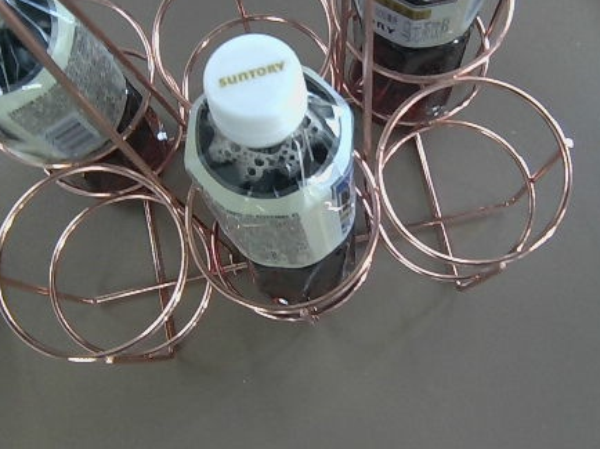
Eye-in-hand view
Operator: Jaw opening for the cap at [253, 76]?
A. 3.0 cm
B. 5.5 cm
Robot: A
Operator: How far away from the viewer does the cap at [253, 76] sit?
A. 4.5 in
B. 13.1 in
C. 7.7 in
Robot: C
